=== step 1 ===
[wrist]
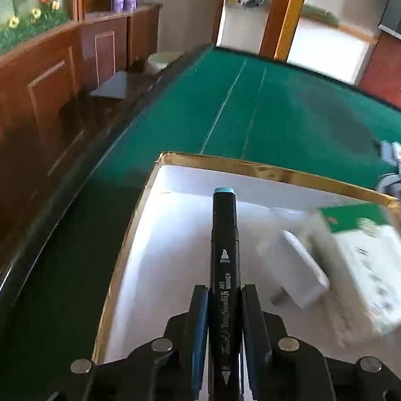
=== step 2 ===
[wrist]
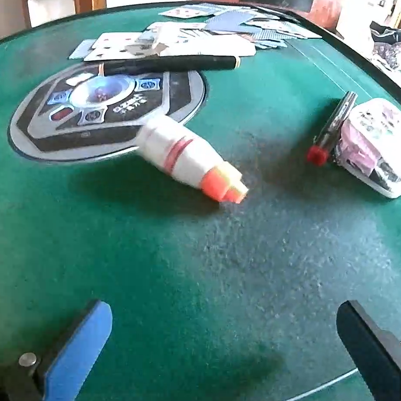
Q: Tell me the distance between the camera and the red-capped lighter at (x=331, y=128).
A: 18.8cm.
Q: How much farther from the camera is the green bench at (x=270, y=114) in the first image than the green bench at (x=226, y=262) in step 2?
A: 22.3cm.
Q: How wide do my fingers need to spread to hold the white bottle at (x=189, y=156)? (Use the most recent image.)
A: 2.8cm.
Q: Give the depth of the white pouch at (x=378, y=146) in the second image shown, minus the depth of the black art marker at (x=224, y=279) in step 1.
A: 4.1cm.
